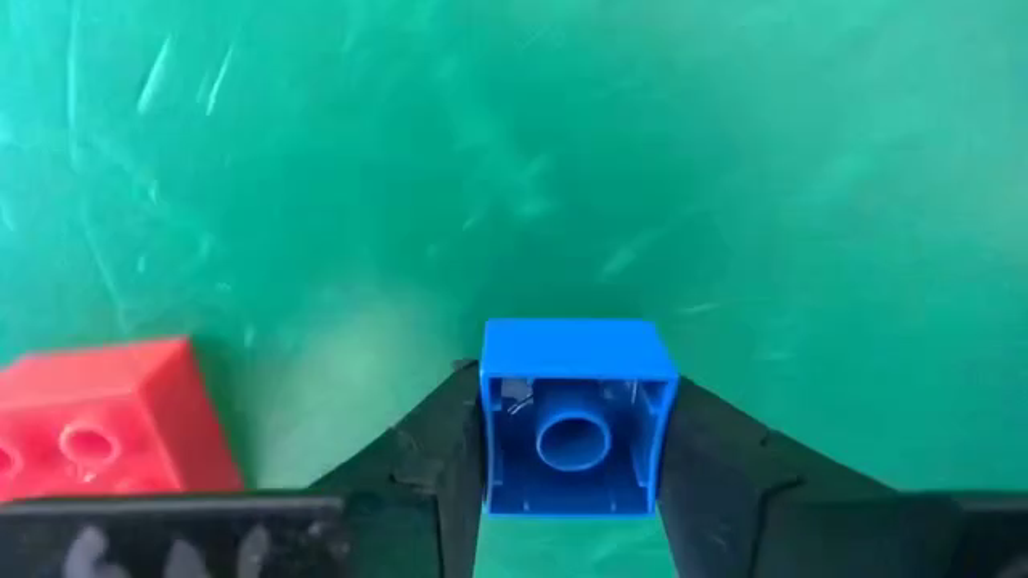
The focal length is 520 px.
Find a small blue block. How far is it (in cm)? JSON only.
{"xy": [580, 374], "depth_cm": 8.4}
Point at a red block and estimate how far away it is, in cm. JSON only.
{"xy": [108, 419], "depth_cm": 9.4}
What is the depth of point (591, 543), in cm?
14.8
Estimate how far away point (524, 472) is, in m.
0.097
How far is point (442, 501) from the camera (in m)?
0.061
